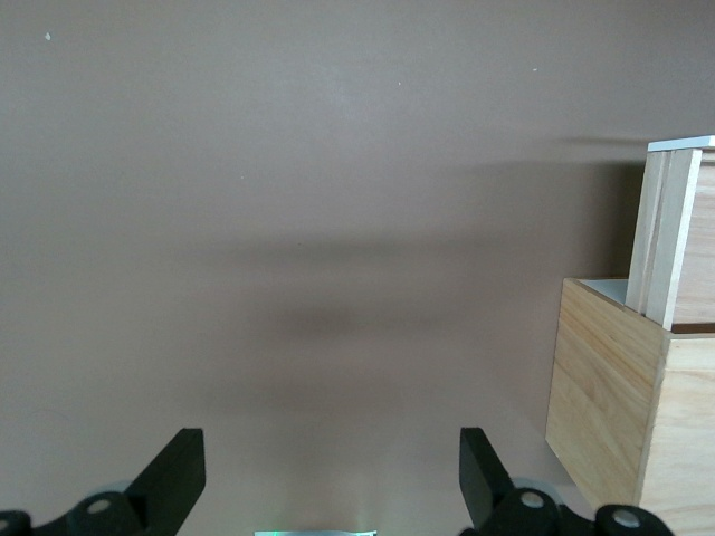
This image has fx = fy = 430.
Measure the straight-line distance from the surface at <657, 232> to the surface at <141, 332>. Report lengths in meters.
~0.640 m

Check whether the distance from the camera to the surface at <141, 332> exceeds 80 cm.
Nope

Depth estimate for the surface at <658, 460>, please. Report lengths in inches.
~16.6 in

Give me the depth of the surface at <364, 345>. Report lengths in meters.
~0.605 m

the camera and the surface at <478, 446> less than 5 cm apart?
Nope

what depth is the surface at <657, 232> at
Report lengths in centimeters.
~44.6 cm

